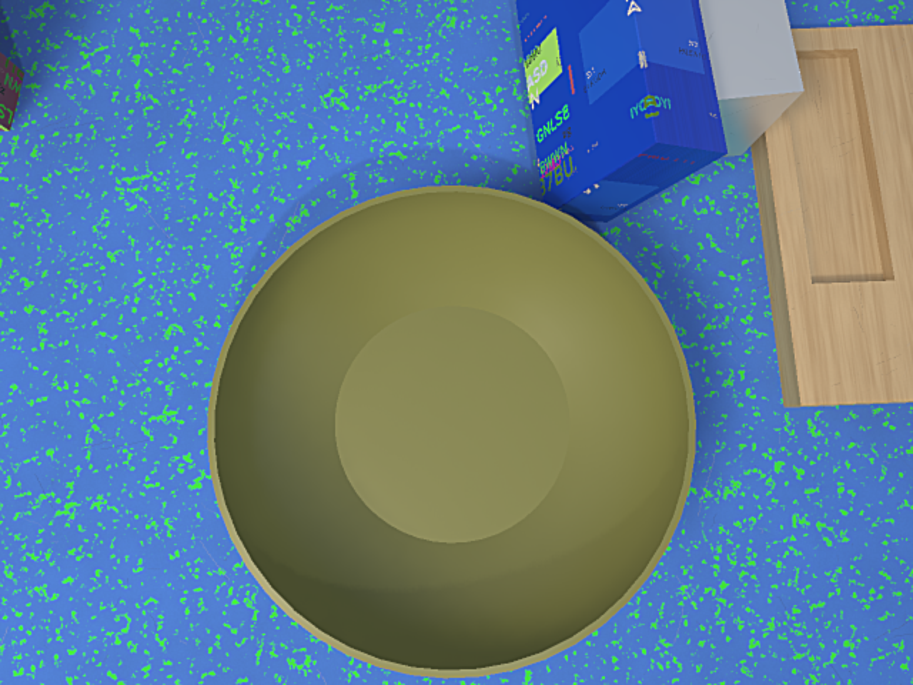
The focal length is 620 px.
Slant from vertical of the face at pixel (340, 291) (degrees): 44°
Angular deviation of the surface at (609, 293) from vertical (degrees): 31°
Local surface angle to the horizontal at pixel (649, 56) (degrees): 24°
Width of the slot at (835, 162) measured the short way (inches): 1.7 inches
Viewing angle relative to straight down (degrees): 9°
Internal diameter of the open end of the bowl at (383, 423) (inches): 7.9 inches
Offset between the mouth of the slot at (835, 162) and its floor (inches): 0.3 inches
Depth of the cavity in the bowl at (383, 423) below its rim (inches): 2.0 inches
